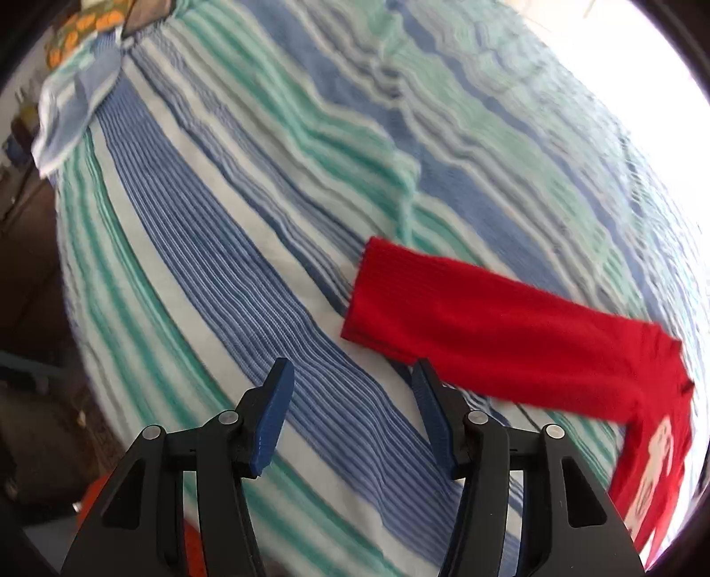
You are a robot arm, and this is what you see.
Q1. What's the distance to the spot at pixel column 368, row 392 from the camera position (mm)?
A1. ~139 mm

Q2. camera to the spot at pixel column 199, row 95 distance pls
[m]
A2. ~0.172 m

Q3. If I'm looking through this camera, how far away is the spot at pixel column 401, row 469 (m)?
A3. ~0.122 m

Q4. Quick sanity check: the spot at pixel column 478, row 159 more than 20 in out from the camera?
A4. no

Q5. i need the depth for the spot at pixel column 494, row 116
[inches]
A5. ~10.4 in

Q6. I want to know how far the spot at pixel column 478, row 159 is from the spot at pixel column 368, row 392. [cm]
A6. ~23.7 cm

